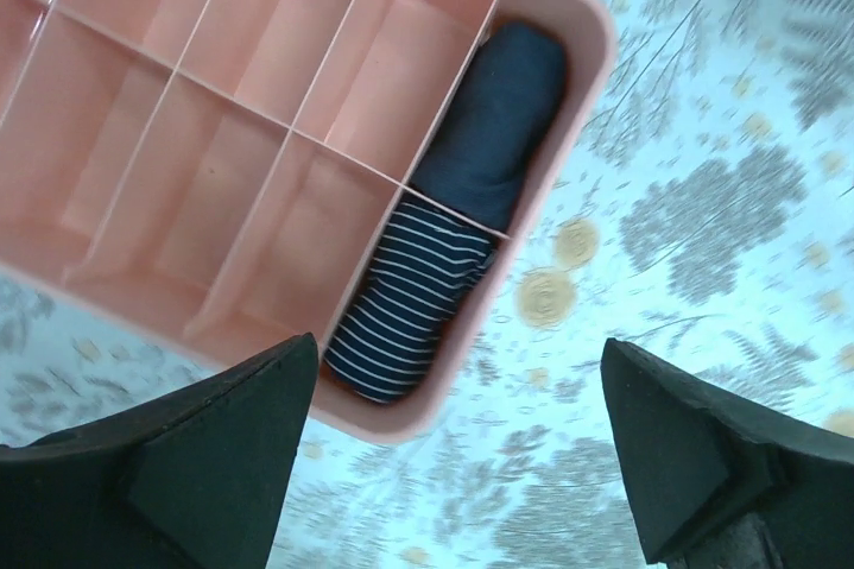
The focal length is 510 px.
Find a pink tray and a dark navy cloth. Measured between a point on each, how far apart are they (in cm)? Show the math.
Pink tray: pixel (194, 132), depth ≈ 28.7 cm
Dark navy cloth: pixel (505, 102), depth ≈ 26.0 cm
Offset in the image plane ≈ 17.4 cm
Depth offset = 28.7 - 26.0 = 2.7 cm
Distance = √(offset in the image plane² + depth offset²) = √(17.4² + 2.7²) = 17.6 cm
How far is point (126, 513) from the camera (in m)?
0.07
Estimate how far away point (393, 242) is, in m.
0.26
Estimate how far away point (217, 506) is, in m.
0.09
